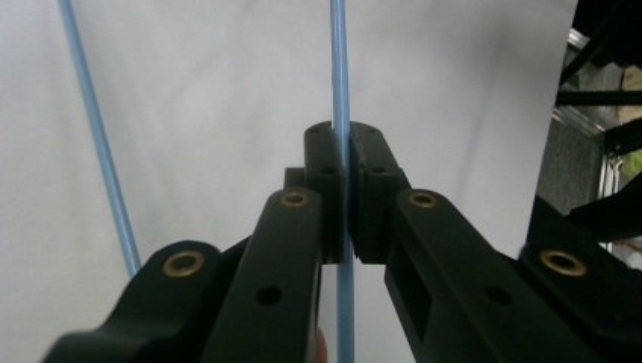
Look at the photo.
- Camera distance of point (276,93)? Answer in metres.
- It's roughly 0.170 m from the lens.
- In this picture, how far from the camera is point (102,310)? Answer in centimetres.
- 12.1 cm or so.
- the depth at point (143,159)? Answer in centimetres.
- It's 14.1 cm away.
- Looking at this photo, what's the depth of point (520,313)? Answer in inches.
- That's 1.9 in.
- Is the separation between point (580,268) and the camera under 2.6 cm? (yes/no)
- No
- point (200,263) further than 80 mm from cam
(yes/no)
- No
